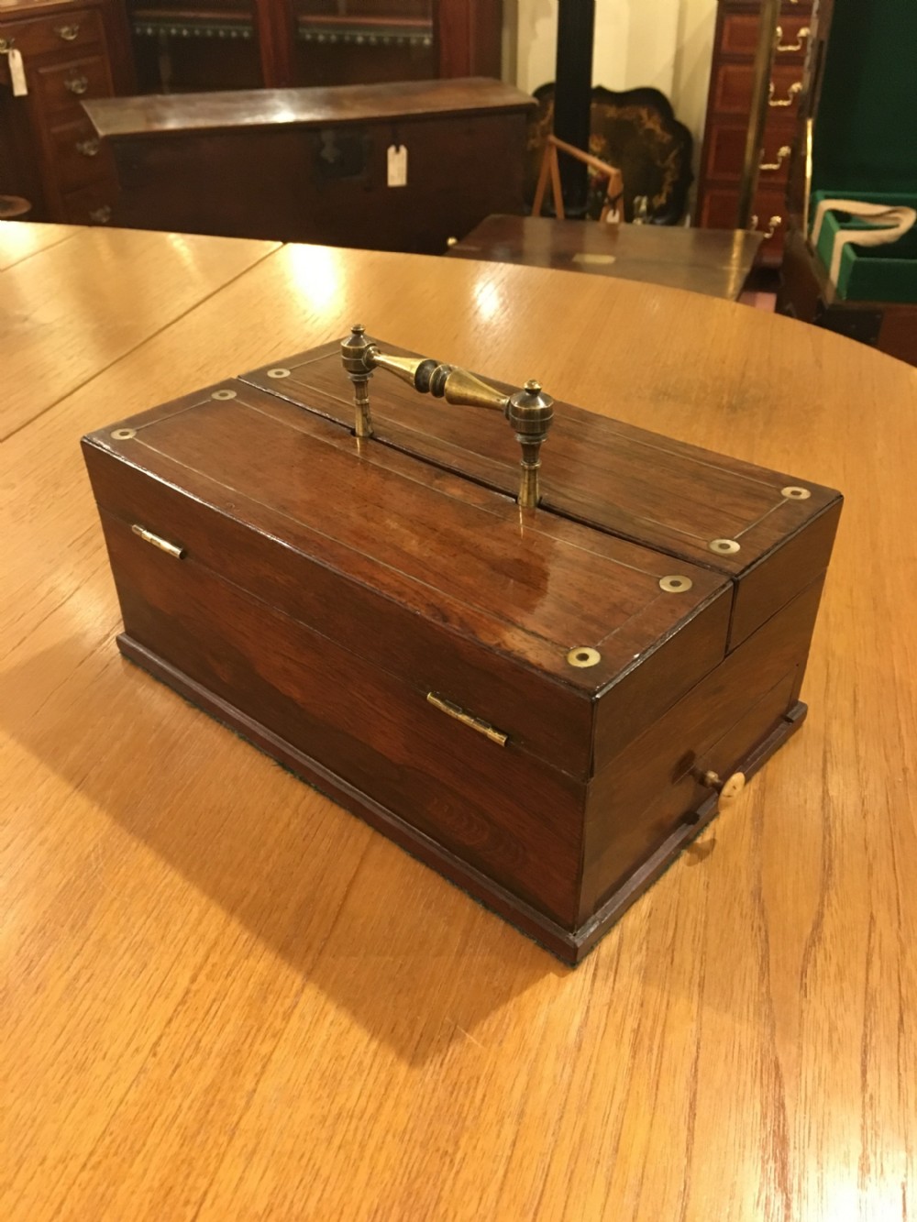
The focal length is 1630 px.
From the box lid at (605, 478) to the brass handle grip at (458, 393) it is 6.8 cm.
